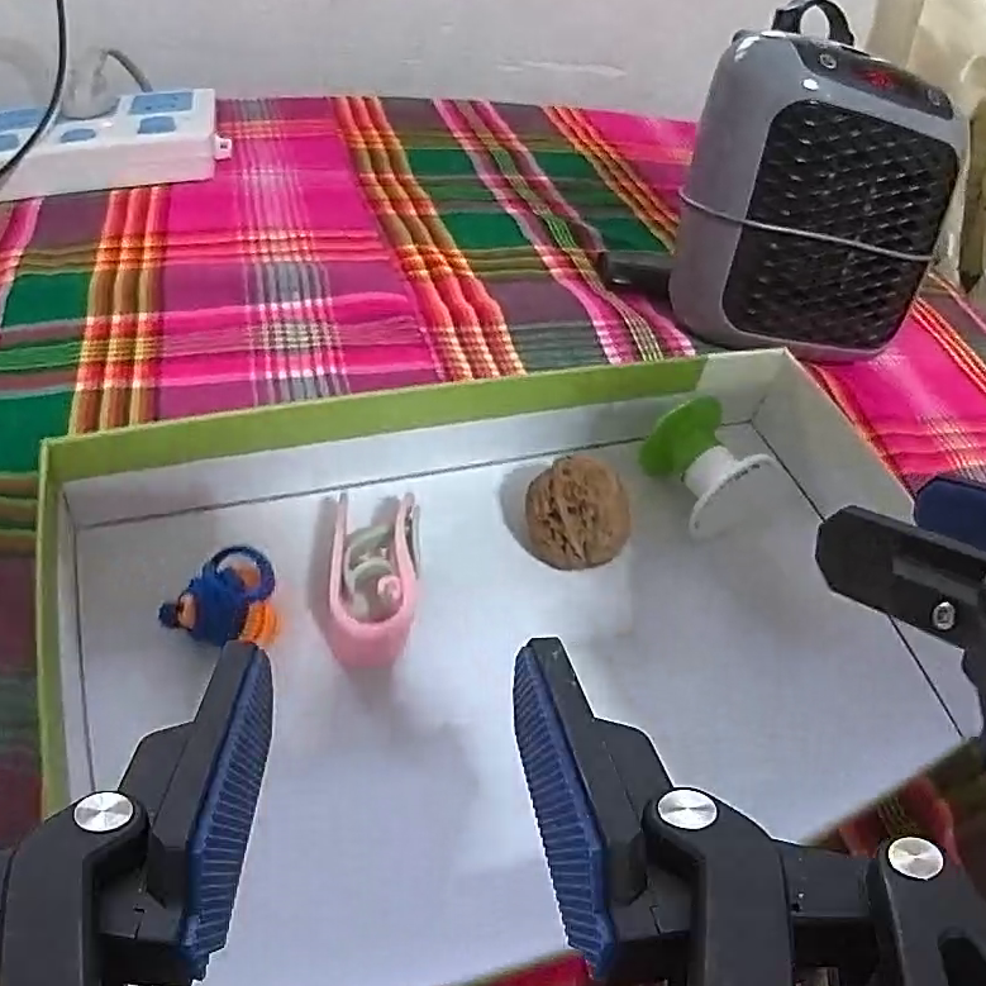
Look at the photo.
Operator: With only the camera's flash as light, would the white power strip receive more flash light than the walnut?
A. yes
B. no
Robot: B
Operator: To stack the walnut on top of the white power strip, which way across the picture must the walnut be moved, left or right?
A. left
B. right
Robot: A
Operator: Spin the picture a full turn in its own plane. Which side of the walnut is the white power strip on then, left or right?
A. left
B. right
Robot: A
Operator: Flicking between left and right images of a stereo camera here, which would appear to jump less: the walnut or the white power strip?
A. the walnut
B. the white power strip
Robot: B
